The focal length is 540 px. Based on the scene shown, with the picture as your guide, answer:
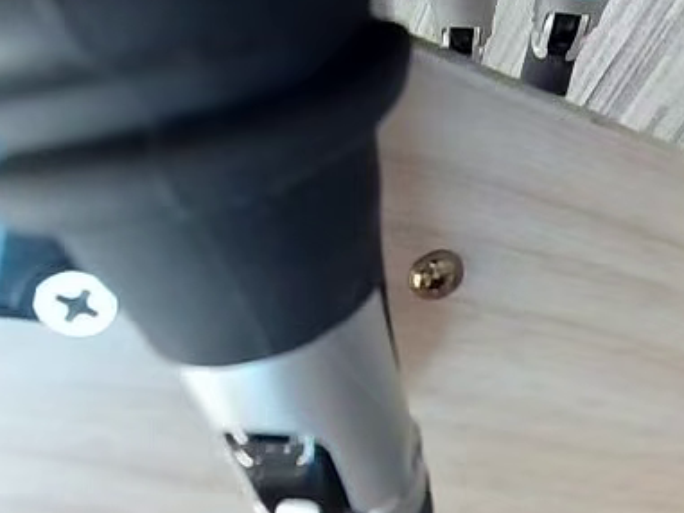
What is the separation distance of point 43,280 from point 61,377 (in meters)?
0.02

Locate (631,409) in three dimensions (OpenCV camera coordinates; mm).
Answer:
(70, 38, 127)

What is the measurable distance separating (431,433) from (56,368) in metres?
0.08

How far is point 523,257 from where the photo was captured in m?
0.11

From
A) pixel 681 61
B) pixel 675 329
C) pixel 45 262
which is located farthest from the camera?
pixel 681 61

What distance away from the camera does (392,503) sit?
80mm

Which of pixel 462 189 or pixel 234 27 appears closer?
pixel 234 27

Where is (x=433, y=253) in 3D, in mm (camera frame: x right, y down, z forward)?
(17, 0, 102)

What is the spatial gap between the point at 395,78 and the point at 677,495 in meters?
0.15

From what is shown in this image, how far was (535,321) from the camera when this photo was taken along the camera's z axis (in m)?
0.11

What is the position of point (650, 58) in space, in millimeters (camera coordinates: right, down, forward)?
(565, -364, 951)

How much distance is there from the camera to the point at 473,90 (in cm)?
8.8

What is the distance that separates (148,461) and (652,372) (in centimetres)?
11.3

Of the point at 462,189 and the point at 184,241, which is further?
the point at 462,189

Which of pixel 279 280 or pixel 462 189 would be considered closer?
pixel 279 280

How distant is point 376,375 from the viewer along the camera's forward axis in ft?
0.24

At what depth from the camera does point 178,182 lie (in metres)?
0.05

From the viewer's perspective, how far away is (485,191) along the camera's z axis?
0.321 feet

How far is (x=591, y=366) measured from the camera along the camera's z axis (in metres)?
0.12

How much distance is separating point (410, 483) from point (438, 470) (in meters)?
0.05

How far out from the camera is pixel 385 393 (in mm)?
75

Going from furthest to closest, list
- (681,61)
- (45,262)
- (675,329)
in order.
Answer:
(681,61) > (675,329) > (45,262)

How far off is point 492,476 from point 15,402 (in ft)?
0.34
